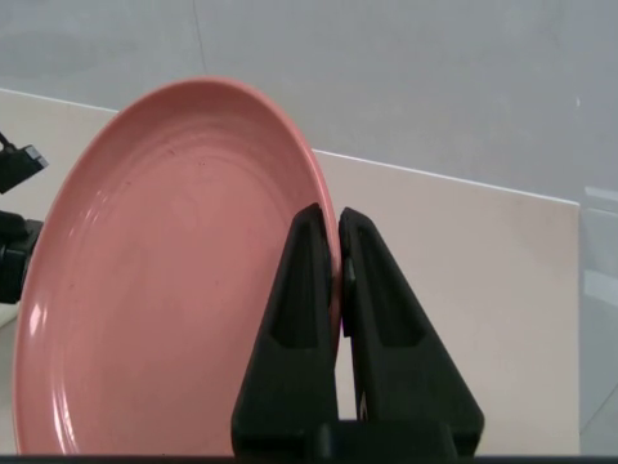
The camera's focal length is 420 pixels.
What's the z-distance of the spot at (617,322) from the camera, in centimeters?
64.4 centimeters, roughly.
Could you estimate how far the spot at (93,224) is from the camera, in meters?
0.186 meters, roughly.
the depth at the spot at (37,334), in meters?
It's 0.182 meters away.
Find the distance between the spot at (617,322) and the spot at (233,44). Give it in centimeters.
Around 75.6 centimeters, point to point.
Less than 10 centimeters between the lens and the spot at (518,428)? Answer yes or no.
No
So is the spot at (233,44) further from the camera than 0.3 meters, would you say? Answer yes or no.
Yes
